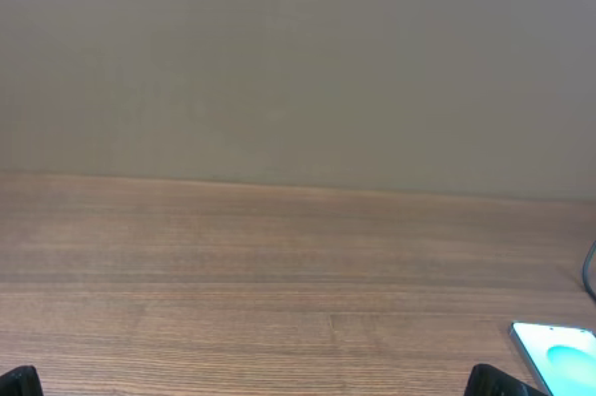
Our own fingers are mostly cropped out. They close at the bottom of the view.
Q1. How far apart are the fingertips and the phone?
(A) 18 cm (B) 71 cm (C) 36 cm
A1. (C)

